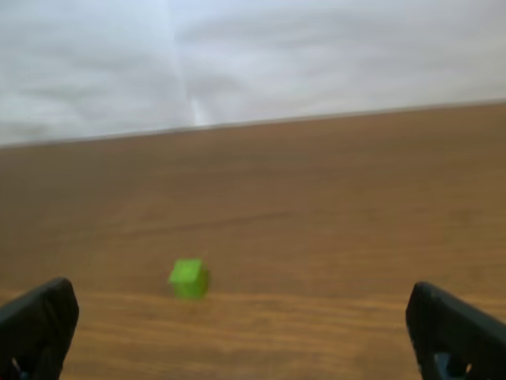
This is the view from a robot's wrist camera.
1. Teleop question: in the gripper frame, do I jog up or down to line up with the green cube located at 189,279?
It's down in the gripper's frame.
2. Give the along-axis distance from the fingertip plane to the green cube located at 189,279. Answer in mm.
About 174 millimetres along the axis.
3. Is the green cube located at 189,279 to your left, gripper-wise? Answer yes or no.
Yes.
